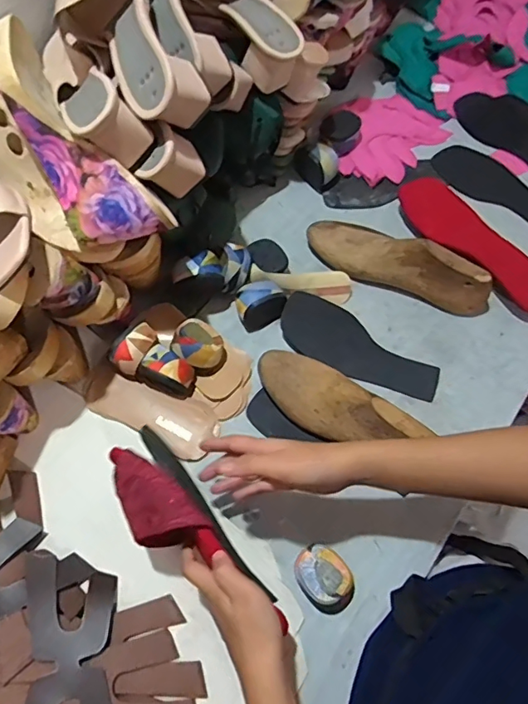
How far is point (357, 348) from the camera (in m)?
0.640
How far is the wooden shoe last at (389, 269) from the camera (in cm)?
65.4
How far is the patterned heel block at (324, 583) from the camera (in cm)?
52.3
